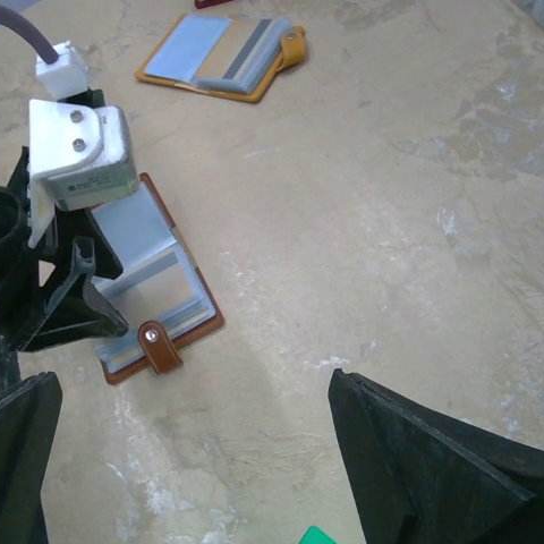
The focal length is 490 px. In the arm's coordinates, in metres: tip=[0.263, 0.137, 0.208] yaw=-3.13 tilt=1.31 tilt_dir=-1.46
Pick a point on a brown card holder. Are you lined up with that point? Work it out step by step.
Brown card holder: at (161, 351)
Going straight down, the gripper lands at: (295, 494)
Error right in the picture ≈ -0.083 m
Error up in the picture ≈ 0.097 m
Picture right, in the arm's axes = (cos(yaw), sin(yaw)) = (cos(-3.13), sin(-3.13)) = (-1.000, -0.012)
Picture up, in the arm's axes = (-sin(yaw), cos(yaw)) = (0.012, -1.000)
Move = error right * picture right + error up * picture up = -0.083 * (-1.000, -0.012) + 0.097 * (0.012, -1.000) = (0.084, -0.096) m
Target = tip + move = (0.263, 0.137) + (0.084, -0.096) = (0.347, 0.041) m
Length of the move = sqrt(0.084^2 + (-0.096)^2) = 0.128 m
Lined up (within 0.02 m)? 0.128 >= 0.02, so no
